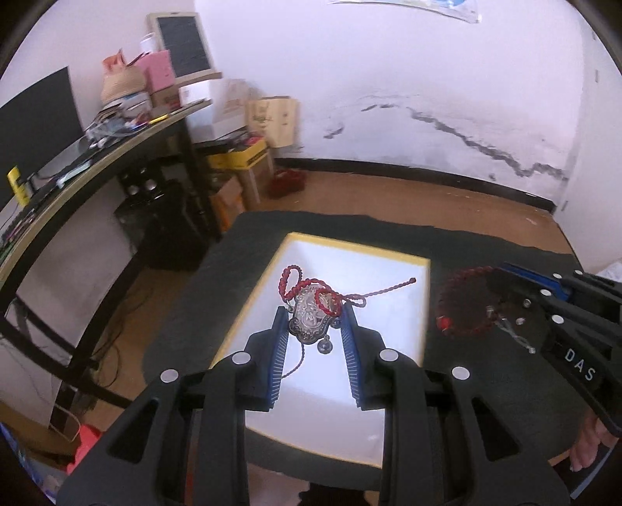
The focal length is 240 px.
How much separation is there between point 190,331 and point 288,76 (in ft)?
5.074

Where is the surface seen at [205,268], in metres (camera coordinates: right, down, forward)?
(-0.250, 0.038, 0.523)

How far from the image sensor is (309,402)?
12.23 inches

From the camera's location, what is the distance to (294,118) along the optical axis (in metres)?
1.403

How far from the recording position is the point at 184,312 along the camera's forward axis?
440 millimetres

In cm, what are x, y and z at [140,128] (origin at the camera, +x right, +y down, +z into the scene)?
(-56.1, -40.6, 55.9)

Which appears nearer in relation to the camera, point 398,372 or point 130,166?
point 398,372

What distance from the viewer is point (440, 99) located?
3.680 ft

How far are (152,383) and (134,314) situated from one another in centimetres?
123.6

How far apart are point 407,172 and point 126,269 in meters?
1.899

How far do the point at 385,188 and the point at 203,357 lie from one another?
1471 mm

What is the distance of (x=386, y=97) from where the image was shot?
1.221 meters

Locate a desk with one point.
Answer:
(89,155)

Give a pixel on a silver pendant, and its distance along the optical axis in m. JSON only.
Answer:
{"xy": [311, 317], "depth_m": 0.123}

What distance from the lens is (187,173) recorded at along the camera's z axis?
0.845m

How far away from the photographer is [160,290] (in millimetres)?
1029

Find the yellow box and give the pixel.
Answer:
(352, 243)

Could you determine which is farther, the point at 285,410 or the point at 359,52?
the point at 359,52

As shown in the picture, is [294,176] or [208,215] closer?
[208,215]

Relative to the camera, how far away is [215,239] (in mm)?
1074

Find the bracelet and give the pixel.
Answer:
(461,304)

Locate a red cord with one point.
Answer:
(307, 284)
